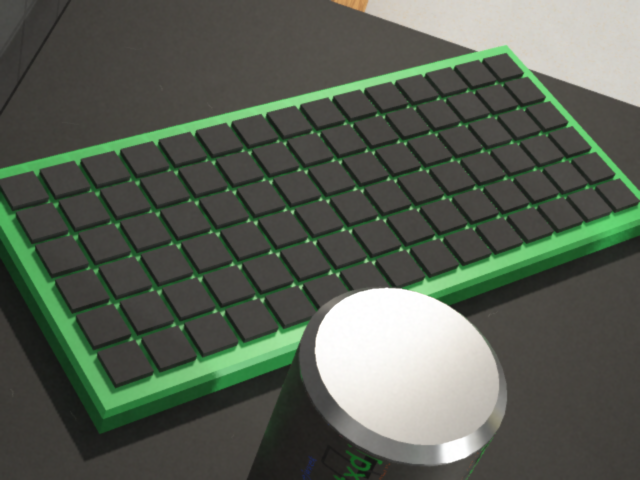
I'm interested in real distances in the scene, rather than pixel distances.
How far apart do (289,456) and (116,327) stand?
130mm

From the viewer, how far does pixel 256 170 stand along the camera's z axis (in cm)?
59.1

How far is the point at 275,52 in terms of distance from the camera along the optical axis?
67.5cm

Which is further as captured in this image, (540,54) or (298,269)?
(540,54)

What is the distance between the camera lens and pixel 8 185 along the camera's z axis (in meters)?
0.550

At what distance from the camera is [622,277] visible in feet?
2.061

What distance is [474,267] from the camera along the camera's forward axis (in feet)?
1.932

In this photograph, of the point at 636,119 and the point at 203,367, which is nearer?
the point at 203,367

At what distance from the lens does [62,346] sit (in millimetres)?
509

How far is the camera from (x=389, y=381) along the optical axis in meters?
0.396

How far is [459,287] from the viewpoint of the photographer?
1.904ft

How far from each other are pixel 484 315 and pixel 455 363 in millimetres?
187

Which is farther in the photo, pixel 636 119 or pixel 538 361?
pixel 636 119

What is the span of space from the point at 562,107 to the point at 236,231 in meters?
0.208

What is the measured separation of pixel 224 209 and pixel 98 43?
0.131 m

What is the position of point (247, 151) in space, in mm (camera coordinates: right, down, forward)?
(-33, -40, 602)

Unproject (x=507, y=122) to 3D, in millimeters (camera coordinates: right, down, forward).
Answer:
(93, -58, 656)
